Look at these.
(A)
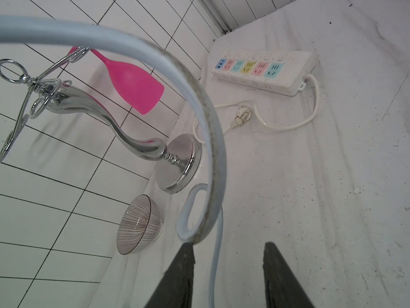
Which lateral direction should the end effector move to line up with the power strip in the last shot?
right
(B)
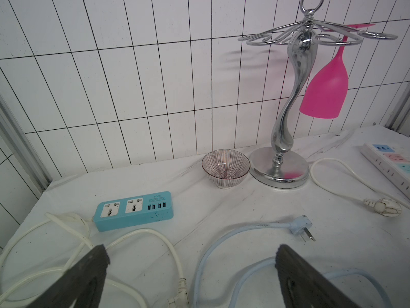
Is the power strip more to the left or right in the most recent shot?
left
